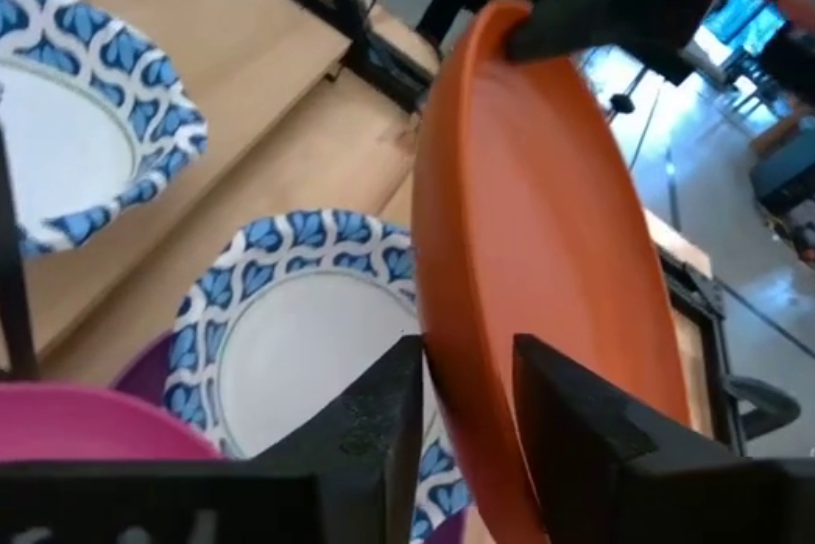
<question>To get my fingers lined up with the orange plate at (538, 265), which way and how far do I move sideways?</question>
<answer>3.0 cm to the right</answer>
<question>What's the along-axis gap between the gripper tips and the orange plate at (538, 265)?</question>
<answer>~7.2 cm</answer>
